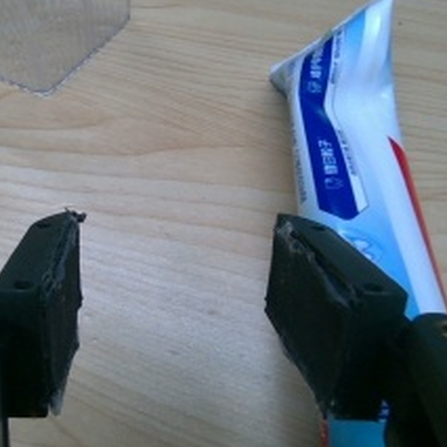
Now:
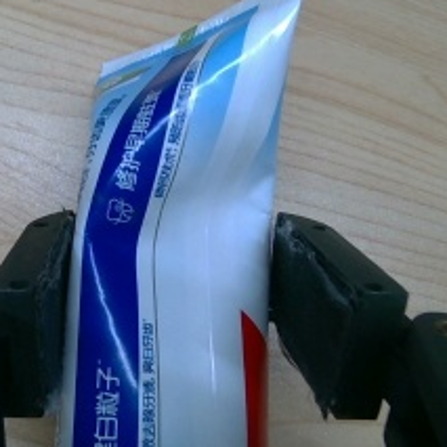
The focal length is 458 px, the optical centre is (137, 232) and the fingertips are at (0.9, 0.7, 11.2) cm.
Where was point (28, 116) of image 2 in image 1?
[234, 91]
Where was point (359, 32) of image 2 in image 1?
[431, 44]
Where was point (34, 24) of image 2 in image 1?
[228, 51]
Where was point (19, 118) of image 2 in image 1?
[229, 92]
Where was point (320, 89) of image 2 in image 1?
[412, 72]
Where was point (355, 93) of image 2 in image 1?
[436, 74]
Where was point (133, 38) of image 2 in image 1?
[285, 54]
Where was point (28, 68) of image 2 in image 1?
[228, 70]
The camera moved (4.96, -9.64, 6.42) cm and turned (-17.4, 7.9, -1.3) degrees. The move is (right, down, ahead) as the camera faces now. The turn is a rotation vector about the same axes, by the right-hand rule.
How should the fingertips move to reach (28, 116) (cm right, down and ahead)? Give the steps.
Match in image 1: (234, 91)
Lens distortion: small
With the camera's turn undone = (234, 91) rotated by (17.4, -7.9, 1.3) degrees = (184, -76)
Shift in y = -76 - 116 = -192 px
Pixels from centre = -76 - 232 = -308 px
Depth = (focal length * move down - pixels from centre * move ahead) / shift = (458 * (-9.64) - (-308) * 6.42) / (-192) = (-4415.12 - (-1977.36)) / (-192) = -2437.76 / (-192) = 12.7 cm
Right of the camera = (x - centre x) * depth / focal length = (28 - 137) * 12.7 / 458 = -3.0 cm
Down from the camera = (y - centre y) * depth / focal length = (116 - 232) * 12.7 / 458 = -3.2 cm
From the fingertips = (right, down, depth) - fingertips = (-3.0, -3.2, 12.7) - (0.9, 0.7, 11.2) = (-3.9, -3.9, 1.5) cm
Between the fingers? no
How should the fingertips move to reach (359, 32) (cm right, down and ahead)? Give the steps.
Match in image 1: (431, 44)
Lens distortion: small
With the camera's turn undone = (431, 44) rotated by (17.4, -7.9, 1.3) degrees = (399, -115)
Shift in y = -115 - 32 = -147 px
Pixels from centre = -115 - 232 = -347 px
Depth = (focal length * move down - pixels from centre * move ahead) / shift = (458 * (-9.64) - (-347) * 6.42) / (-147) = (-4415.12 - (-2227.74)) / (-147) = -2187.38 / (-147) = 14.9 cm
Right of the camera = (x - centre x) * depth / focal length = (359 - 137) * 14.9 / 458 = 7.2 cm
Down from the camera = (y - centre y) * depth / focal length = (32 - 232) * 14.9 / 458 = -6.5 cm
From the fingertips = (right, down, depth) - fingertips = (7.2, -6.5, 14.9) - (0.9, 0.7, 11.2) = (6.3, -7.2, 3.7) cm
Between the fingers? no
